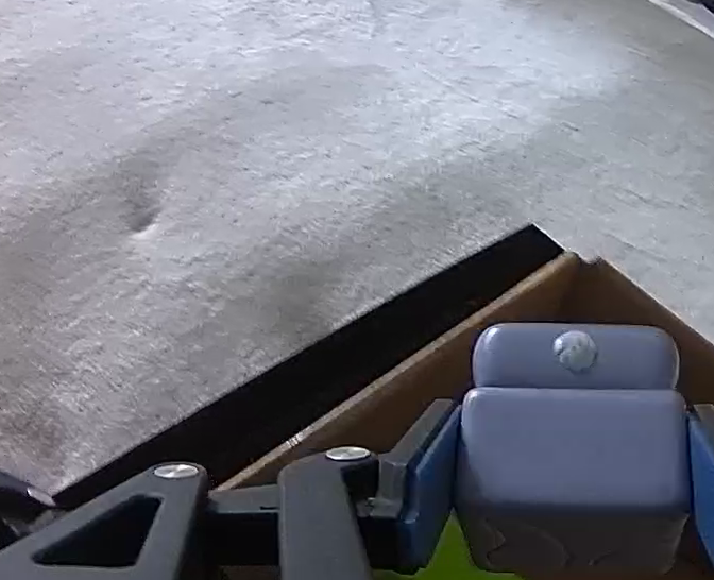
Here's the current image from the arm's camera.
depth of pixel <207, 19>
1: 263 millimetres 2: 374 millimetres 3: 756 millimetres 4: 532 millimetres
4

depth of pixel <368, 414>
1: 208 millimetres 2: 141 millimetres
1

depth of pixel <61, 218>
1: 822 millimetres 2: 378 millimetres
2

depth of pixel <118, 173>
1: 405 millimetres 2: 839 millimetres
1

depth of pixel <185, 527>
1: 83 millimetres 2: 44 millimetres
1

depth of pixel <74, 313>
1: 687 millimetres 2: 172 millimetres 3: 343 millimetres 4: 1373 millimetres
3

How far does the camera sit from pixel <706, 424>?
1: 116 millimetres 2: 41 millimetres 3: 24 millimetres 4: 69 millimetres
1

